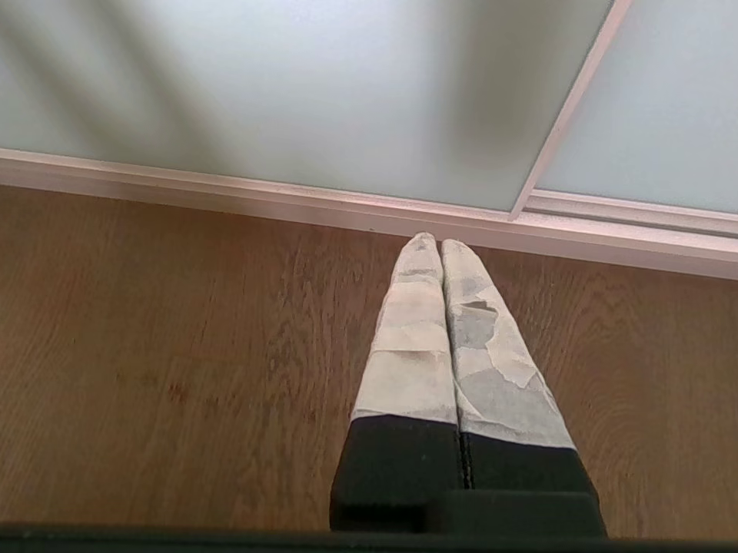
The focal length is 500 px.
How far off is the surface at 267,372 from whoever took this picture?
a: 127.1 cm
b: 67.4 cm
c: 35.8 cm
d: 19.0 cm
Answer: b: 67.4 cm
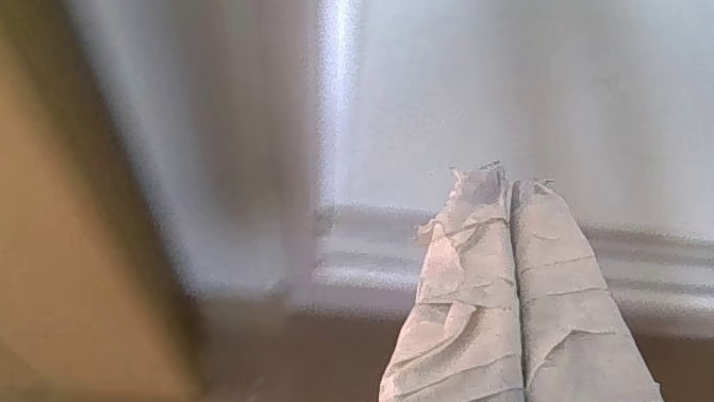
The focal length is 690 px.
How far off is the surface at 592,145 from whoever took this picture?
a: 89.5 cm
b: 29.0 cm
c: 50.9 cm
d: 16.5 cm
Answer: a: 89.5 cm
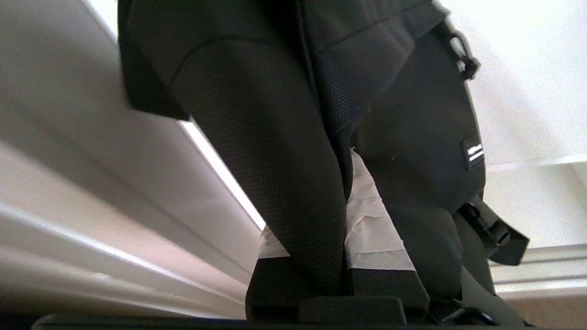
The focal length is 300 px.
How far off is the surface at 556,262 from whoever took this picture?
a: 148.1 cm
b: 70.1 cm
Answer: b: 70.1 cm
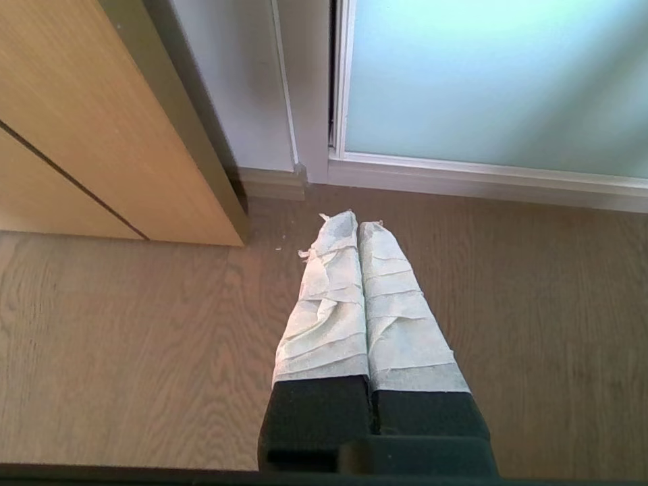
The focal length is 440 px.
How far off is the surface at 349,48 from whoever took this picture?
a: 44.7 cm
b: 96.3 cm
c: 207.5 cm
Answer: a: 44.7 cm
